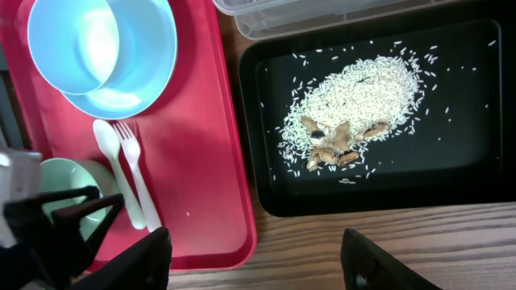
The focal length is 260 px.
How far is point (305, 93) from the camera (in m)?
0.30
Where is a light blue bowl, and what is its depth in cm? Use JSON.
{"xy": [72, 31], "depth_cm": 32.7}
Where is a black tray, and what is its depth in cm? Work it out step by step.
Position in the image: (430, 173)
Edges: (375, 19), (388, 207)
Apparent span = √((388 − 375)² + (207 − 19)²) = 188 px
True span ≈ 19.9 cm
Distance from the camera = focal length × true span / apparent span = 260 × 19.9 / 188 = 27.5 cm
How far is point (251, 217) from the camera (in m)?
0.32
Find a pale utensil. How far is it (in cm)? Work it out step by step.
Position in the image: (106, 137)
Edges: (99, 120), (143, 228)
Apparent span = √((143 − 99)² + (228 − 120)²) = 117 px
True span ≈ 15.7 cm
Distance from the camera = focal length × true span / apparent span = 260 × 15.7 / 117 = 34.9 cm
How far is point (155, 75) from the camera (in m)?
0.32
